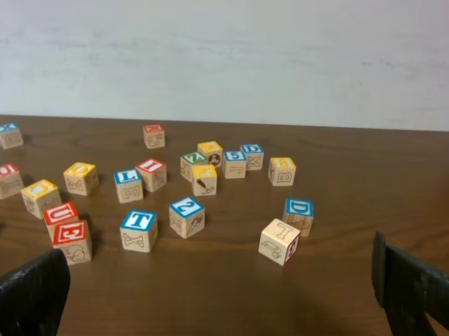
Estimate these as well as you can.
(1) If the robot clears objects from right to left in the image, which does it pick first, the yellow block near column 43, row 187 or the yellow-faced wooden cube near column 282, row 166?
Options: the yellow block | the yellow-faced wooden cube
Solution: the yellow-faced wooden cube
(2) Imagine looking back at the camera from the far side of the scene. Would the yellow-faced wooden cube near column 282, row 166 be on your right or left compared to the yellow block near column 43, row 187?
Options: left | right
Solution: left
